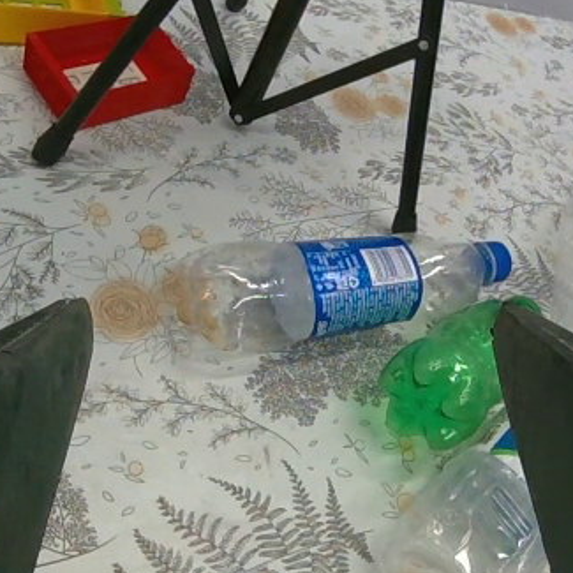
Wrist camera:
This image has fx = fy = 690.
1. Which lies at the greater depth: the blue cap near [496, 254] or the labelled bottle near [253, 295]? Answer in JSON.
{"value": "blue cap"}
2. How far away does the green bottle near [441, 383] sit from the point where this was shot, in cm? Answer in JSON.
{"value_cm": 37.7}
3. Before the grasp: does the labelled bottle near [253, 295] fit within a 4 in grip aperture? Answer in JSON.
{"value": true}
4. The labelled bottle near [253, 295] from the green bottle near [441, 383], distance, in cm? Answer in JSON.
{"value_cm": 11.7}
